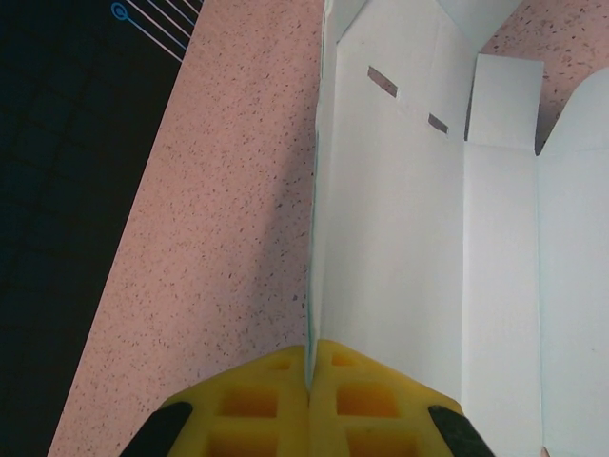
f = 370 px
> Does point (515, 391) lie beyond 91 millimetres of the camera? (yes/no)
yes
> Say which is nearer to the lens: point (240, 388) or point (202, 320).
point (240, 388)
> What's the range from the camera to point (116, 339)? Give it in millimeters. A rough figure will do. Spell it out.
three hundred sixty-seven millimetres
